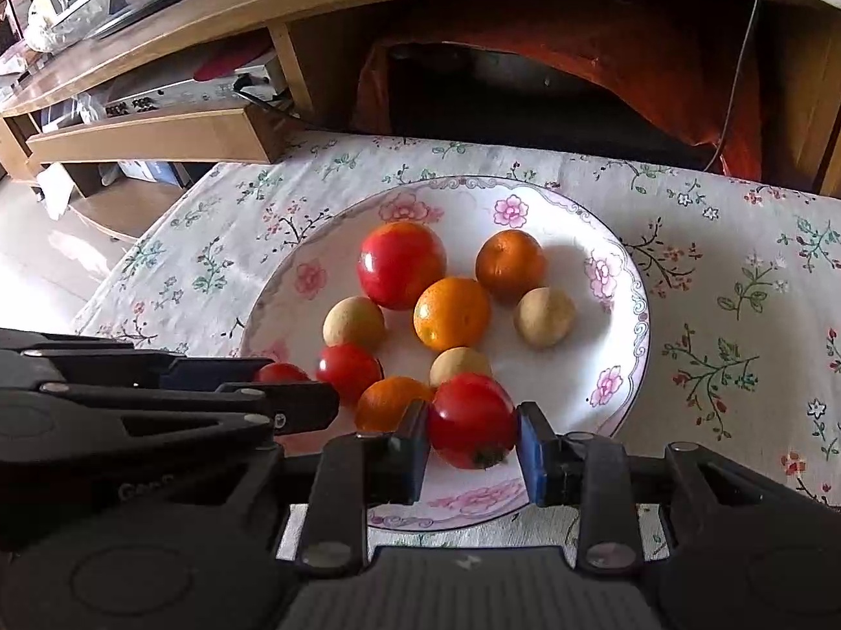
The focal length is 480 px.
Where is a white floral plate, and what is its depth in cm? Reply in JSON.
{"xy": [584, 383], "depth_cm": 19.3}
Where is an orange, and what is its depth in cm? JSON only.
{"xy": [451, 310], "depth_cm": 20.4}
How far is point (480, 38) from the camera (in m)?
0.345
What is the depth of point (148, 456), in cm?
7.9
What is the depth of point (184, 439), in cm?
8.7
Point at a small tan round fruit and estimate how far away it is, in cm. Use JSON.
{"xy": [545, 314], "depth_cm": 20.2}
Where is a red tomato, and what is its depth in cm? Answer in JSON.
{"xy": [472, 422], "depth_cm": 13.4}
